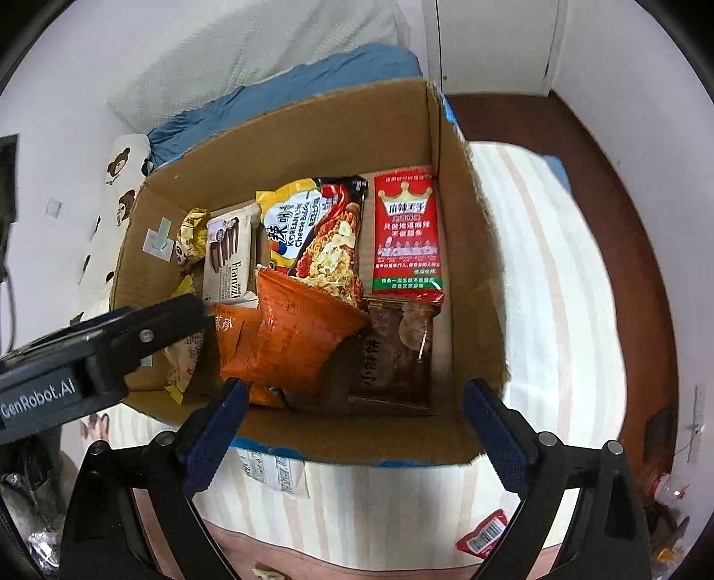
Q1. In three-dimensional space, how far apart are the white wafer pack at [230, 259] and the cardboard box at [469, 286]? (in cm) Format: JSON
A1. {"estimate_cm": 22}

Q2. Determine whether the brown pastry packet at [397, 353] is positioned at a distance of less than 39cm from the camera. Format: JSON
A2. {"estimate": true}

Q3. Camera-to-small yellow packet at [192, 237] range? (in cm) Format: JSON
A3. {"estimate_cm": 26}

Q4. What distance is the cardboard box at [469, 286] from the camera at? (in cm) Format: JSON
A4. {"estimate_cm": 16}

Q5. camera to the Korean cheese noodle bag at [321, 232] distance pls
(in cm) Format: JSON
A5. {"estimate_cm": 22}

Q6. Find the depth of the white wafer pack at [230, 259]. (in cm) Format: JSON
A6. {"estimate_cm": 25}

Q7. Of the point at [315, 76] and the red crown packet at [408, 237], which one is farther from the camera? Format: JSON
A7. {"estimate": "point at [315, 76]"}

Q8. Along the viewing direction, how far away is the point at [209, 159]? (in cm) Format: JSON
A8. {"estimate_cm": 22}

